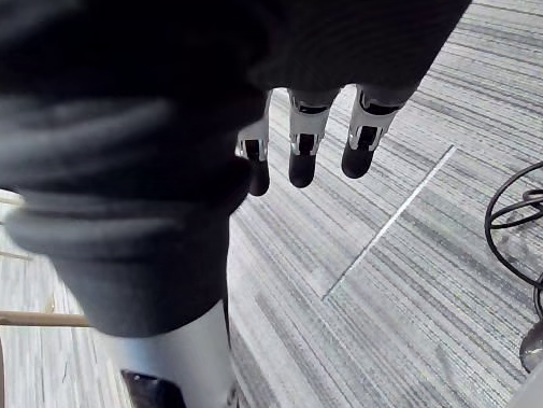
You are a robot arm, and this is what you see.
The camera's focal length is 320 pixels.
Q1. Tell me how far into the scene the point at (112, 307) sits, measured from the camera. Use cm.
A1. 5.7 centimetres

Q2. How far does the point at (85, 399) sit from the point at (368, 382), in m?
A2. 1.194 metres

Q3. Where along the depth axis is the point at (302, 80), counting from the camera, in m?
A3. 0.083 metres

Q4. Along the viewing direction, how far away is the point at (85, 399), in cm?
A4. 118.0 centimetres

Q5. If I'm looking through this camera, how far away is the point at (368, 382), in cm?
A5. 45.2 centimetres

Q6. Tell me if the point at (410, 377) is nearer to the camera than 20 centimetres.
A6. no

